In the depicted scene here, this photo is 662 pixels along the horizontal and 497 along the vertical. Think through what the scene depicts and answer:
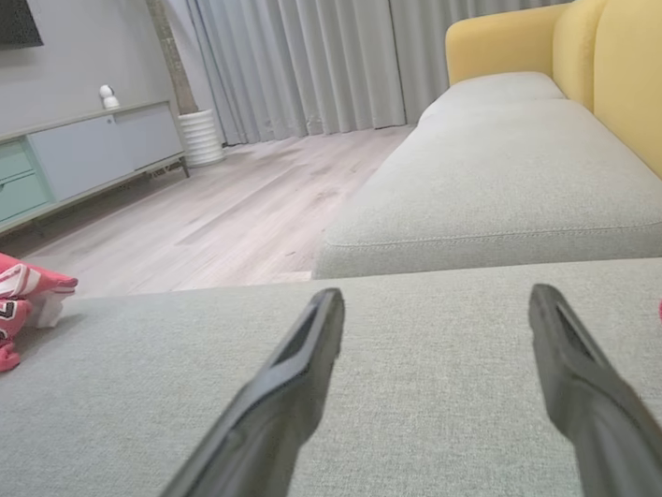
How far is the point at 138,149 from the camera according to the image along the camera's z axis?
9.688ft

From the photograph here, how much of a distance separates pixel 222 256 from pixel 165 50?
7.635 ft

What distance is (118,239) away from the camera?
89.98 inches

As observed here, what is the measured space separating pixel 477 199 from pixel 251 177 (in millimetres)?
2411

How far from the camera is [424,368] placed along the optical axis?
11.83 inches

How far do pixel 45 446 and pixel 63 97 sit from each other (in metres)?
3.142

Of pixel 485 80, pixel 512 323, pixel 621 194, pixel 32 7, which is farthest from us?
pixel 32 7

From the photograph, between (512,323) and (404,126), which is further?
(404,126)

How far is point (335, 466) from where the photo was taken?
24.7 cm

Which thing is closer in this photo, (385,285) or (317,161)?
(385,285)

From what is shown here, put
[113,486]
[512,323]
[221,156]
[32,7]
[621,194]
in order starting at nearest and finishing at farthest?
[113,486] < [512,323] < [621,194] < [32,7] < [221,156]

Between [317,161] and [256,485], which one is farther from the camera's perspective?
[317,161]

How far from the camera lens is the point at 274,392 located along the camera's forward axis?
0.083 m

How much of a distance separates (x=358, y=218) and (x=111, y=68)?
124.50 inches

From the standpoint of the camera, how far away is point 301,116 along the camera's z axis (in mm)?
4113

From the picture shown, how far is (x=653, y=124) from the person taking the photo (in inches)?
29.49

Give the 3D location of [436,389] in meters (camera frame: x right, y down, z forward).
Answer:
(0.065, 0.088, 0.279)

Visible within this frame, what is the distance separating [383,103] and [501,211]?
3.396 m

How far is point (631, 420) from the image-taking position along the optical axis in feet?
0.205

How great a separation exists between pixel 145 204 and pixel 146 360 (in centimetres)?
261.9

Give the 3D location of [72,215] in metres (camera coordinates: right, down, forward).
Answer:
(-1.426, -0.180, 2.934)

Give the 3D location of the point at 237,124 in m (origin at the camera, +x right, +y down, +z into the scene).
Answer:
(-0.793, -1.085, 4.327)

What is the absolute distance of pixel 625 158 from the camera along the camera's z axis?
28.94 inches
